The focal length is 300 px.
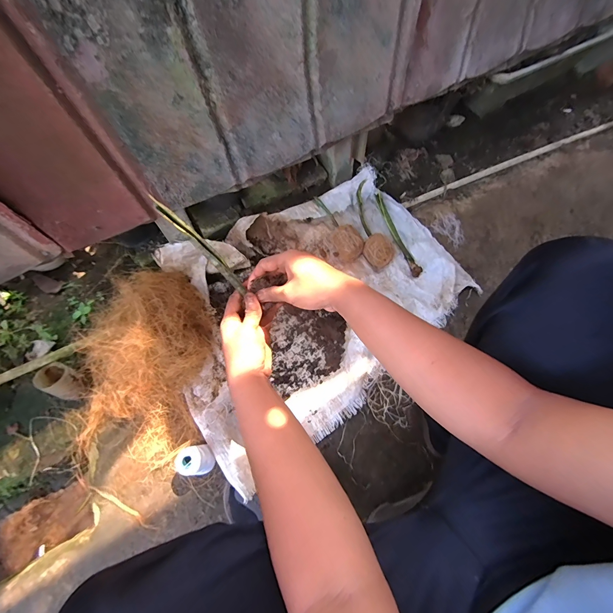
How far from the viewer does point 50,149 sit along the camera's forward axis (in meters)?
0.470

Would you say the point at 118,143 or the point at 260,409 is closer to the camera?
the point at 260,409

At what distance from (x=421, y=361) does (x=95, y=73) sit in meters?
0.591

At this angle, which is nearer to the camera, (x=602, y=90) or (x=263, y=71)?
(x=263, y=71)

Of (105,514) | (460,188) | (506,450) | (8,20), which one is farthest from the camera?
(460,188)

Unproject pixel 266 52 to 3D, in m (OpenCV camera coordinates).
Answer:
(-0.069, -0.433, 0.516)

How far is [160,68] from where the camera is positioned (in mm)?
458

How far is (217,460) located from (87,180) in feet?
1.930

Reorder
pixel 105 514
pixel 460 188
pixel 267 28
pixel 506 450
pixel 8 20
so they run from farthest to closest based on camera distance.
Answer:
1. pixel 460 188
2. pixel 105 514
3. pixel 267 28
4. pixel 8 20
5. pixel 506 450

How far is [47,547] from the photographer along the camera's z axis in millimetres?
712

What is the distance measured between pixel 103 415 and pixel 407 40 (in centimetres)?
103.0

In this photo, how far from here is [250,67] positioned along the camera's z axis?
1.703 feet

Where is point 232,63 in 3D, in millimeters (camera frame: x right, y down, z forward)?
(-121, -401, 498)

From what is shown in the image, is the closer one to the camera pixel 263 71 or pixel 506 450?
pixel 506 450

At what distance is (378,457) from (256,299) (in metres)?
0.484

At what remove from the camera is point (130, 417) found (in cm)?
67.1

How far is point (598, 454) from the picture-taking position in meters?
0.254

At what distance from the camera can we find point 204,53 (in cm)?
46.5

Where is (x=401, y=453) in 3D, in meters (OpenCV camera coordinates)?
(0.213, 0.331, 0.682)

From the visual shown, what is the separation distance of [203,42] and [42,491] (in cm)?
104.7

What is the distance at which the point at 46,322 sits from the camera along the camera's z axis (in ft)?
2.589

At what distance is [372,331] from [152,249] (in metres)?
0.700

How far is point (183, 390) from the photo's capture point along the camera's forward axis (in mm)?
719
